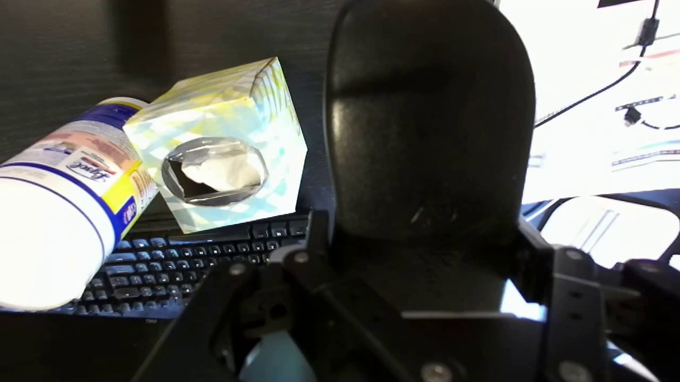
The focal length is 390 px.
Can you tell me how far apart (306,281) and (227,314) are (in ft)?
0.07

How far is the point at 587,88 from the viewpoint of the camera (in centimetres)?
41.8

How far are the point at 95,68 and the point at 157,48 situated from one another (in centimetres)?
7.4

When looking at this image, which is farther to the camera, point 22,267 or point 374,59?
point 22,267

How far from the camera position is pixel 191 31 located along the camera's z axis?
39.7cm

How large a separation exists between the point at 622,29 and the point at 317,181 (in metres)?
0.36

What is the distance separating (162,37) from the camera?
15.73 inches

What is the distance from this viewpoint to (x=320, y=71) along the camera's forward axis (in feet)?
1.36

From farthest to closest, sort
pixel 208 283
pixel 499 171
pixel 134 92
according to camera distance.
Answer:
pixel 134 92 → pixel 499 171 → pixel 208 283

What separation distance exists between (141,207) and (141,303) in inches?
9.43

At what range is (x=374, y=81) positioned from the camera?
0.12 metres

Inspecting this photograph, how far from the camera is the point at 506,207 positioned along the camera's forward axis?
0.14 metres

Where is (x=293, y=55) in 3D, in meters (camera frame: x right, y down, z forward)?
(-0.051, -0.143, 0.407)

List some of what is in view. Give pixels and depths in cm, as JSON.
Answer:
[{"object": "black keyboard", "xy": [160, 273], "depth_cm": 52.1}, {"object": "black case", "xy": [431, 121], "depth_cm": 12.8}]

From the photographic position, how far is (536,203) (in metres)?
0.51

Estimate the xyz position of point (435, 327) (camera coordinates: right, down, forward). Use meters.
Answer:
(0.022, 0.032, 0.093)

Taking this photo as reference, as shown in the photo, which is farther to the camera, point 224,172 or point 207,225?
point 207,225

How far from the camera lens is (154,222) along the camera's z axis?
1.641 ft
